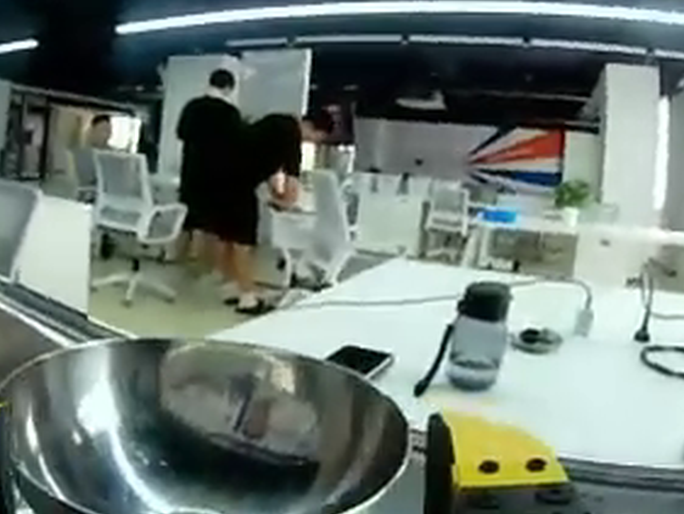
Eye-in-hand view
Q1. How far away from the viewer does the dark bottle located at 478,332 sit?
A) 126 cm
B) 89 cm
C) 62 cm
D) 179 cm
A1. C) 62 cm

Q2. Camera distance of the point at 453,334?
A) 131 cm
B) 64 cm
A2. B) 64 cm

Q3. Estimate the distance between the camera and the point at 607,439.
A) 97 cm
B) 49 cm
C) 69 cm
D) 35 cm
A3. B) 49 cm

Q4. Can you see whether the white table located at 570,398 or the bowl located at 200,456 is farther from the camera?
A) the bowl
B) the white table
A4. B) the white table

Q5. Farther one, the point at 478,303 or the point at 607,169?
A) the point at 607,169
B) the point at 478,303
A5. A) the point at 607,169

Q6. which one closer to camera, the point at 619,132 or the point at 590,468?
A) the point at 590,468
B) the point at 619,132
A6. A) the point at 590,468

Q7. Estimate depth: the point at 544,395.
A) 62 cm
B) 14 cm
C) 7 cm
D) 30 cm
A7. A) 62 cm

